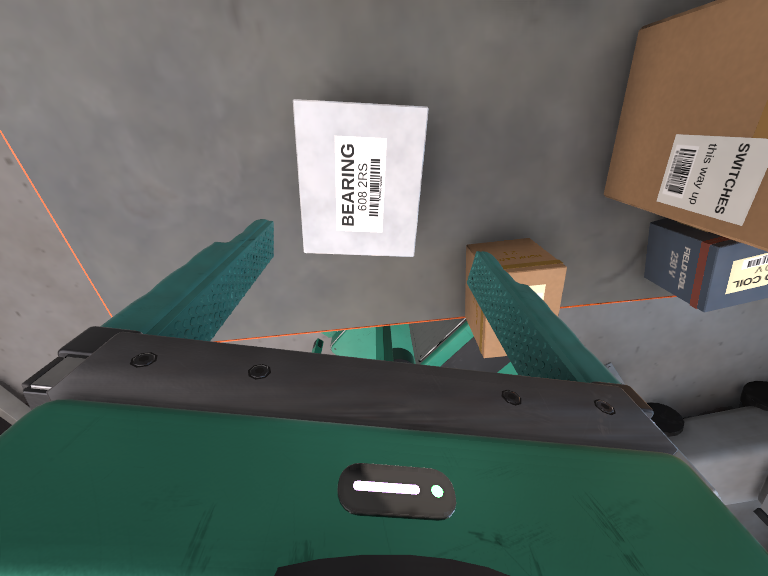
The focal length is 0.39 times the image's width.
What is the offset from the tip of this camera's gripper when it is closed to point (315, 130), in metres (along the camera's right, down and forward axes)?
(-0.046, -0.097, 0.034)

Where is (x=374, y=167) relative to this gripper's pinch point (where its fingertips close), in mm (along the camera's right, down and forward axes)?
(-2, -74, 47)

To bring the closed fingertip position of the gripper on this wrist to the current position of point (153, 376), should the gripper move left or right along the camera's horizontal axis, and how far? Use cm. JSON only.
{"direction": "left", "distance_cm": 4.1}

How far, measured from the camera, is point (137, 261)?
40.4cm

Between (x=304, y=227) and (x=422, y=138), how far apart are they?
0.121m

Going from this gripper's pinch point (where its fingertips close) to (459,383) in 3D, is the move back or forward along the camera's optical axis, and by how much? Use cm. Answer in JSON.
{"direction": "back", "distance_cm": 13.0}

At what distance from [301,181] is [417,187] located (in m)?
0.095

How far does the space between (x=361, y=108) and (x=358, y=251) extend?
0.113m

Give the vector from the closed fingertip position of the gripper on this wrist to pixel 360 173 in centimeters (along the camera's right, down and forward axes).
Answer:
(-1.3, -7.0, 4.9)

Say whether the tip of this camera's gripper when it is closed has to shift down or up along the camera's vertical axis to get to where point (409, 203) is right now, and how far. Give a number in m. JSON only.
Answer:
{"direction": "up", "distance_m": 0.049}

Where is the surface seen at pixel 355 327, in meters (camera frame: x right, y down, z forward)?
(-0.041, 0.057, 0.460)

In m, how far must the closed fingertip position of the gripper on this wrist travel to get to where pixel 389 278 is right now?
0.217

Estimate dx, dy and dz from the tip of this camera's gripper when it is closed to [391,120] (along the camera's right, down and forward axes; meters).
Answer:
(0.011, -0.103, 0.032)

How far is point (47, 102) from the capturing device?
1.056 ft

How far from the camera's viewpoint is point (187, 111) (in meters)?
0.328

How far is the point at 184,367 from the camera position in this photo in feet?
0.223

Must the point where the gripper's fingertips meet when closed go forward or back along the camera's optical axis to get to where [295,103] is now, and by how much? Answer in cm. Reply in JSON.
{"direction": "forward", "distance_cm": 2.6}

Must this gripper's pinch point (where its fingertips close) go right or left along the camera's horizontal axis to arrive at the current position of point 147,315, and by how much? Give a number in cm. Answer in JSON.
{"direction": "left", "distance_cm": 6.6}

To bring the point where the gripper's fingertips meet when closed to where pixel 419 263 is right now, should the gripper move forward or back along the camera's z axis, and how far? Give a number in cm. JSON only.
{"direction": "forward", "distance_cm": 20.7}

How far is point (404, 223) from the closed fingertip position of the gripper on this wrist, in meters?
0.080
